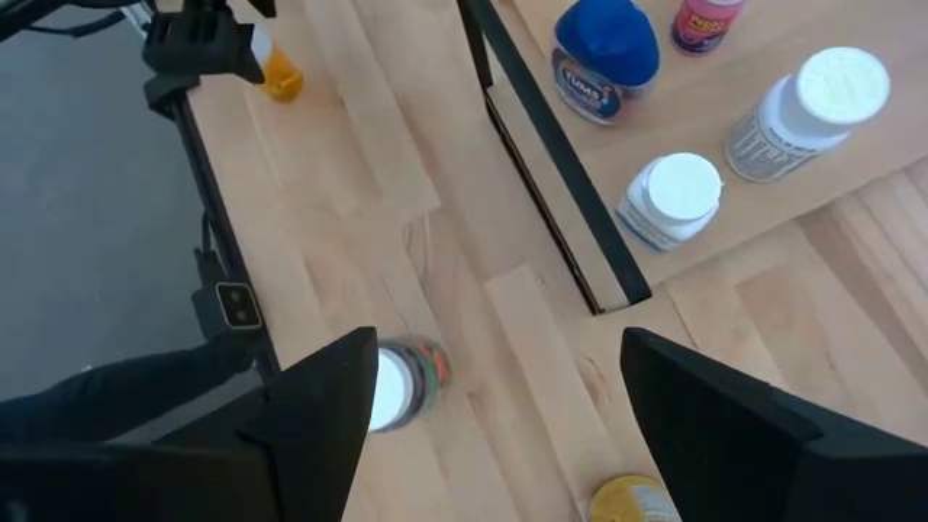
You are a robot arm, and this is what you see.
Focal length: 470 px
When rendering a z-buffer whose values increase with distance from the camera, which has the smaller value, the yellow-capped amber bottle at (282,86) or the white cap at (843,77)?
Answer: the white cap
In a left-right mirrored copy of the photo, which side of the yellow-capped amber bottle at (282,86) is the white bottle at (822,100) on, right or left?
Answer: left
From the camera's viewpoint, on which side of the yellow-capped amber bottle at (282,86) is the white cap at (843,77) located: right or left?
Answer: right
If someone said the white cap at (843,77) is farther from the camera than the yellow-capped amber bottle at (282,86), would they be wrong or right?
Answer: wrong
